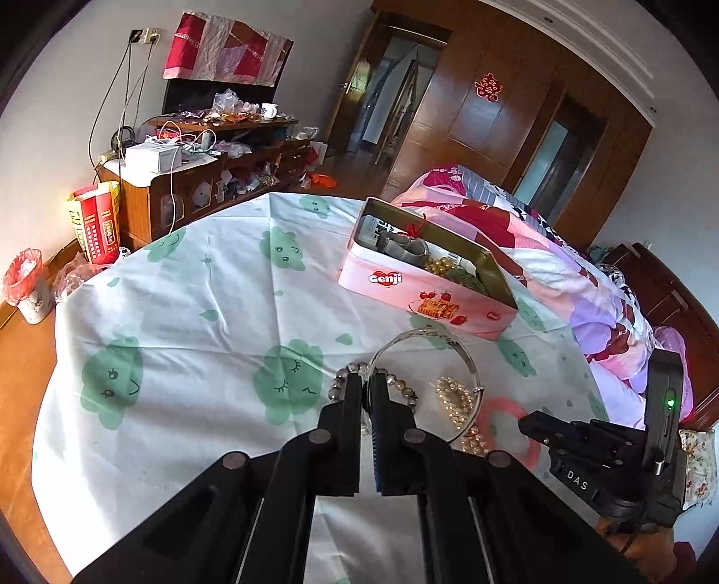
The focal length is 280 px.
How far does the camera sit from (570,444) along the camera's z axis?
0.15 meters

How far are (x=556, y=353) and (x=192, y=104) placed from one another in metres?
1.63

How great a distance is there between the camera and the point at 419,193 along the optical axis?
1.02 m

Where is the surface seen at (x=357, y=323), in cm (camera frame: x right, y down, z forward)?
(-0.4, 1.1, 23.3)

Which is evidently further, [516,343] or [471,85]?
[471,85]

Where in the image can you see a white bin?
[27,288]

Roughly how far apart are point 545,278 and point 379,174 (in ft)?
9.87

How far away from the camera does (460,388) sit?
211 millimetres

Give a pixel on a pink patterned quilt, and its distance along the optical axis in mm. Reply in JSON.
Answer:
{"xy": [562, 279], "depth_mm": 646}

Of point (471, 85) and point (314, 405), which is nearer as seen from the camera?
point (314, 405)

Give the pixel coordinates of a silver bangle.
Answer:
[424,332]

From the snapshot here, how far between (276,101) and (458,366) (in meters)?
2.20

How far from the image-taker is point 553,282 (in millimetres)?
640

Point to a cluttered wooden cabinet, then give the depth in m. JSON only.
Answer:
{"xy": [202, 180], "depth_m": 0.964}

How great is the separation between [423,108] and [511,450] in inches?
123.93

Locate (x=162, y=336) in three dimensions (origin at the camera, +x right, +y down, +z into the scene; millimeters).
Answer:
(-130, 17, 146)

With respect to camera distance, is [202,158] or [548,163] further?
[548,163]

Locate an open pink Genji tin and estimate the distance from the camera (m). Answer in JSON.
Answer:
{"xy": [405, 292], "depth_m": 0.261}

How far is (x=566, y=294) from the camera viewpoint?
0.60m

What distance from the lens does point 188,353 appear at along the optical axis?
0.485 ft

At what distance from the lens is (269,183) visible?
4.996ft

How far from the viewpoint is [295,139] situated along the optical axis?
1.51 metres
